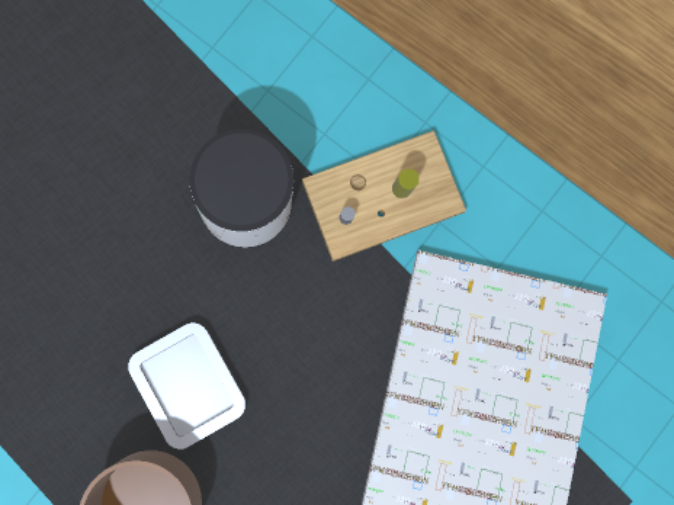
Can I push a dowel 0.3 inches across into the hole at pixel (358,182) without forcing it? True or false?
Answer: True
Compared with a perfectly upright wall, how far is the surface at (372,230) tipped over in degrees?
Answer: 90°
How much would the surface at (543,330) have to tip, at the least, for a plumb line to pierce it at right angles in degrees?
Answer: 0°
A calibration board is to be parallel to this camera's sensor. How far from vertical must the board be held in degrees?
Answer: 83°
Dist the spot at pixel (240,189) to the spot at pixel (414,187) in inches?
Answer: 5.6 inches
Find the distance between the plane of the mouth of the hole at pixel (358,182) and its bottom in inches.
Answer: 0.3 inches
